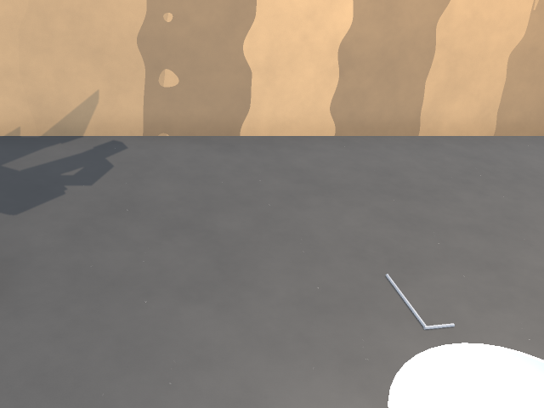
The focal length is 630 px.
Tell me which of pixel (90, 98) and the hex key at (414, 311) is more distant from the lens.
I'd go with pixel (90, 98).
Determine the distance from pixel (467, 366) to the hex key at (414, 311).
It's about 11.0 centimeters.
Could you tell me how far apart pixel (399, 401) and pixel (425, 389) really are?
~3.6 centimeters
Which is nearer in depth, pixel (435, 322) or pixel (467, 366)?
Pixel (467, 366), by the look of it.
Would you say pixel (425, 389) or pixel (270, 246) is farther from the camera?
I think pixel (270, 246).
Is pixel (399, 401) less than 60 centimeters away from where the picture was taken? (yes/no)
Yes
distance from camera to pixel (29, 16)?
About 73.4 centimeters from the camera.
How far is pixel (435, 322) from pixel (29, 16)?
They're about 56.2 centimeters apart.
